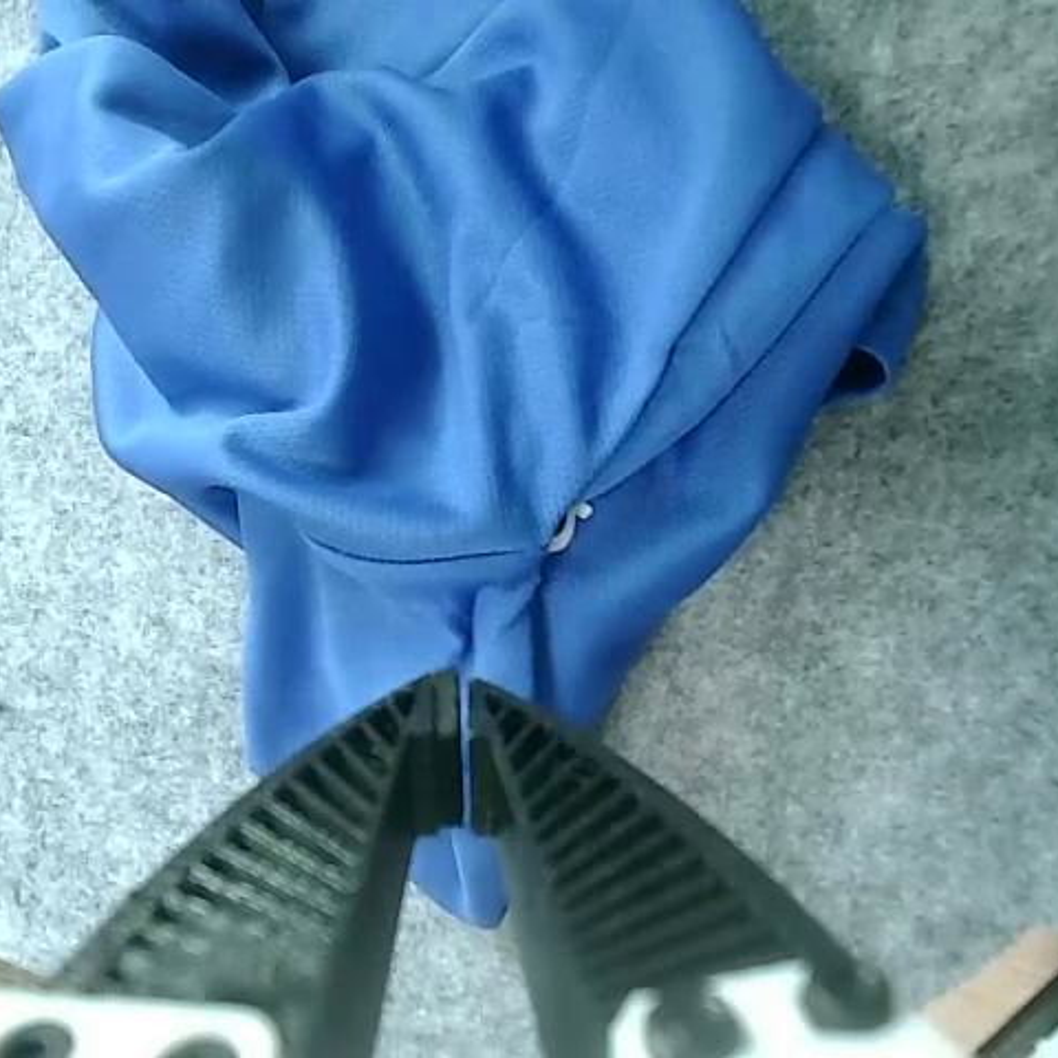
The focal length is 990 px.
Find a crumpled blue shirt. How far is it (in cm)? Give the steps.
Location: (479, 331)
Endpoints: (93, 386), (887, 386)
Apparent size = 887 − 93 = 794 px
True size ≈ 16.2 cm
Distance = focal length × true size / apparent size = 990 × 16.2 / 794 = 20.2 cm
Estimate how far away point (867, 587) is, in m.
0.202
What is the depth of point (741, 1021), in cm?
7.3
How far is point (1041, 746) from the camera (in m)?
0.191
